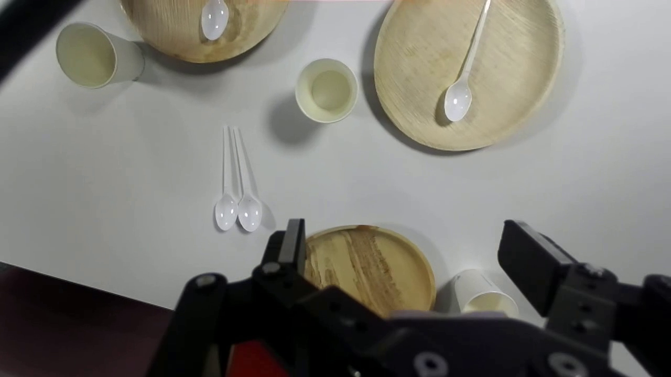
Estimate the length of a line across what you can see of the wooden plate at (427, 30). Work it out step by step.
Real size ≈ 24.0 cm
Edges: (374, 75), (556, 75)
Size in the image = 556 − 374 = 182 px
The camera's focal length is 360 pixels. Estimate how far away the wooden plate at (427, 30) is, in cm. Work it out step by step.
Distance = focal length × real size / size in the image = 360 × 24.0 / 182 = 47.5 cm
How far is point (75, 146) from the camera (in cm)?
56.4
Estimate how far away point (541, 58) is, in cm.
48.4
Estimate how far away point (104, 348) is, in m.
0.79
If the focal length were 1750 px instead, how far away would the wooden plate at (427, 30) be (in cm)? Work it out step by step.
Distance = focal length × real size / size in the image = 1750 × 24.0 / 182 = 230.8 cm
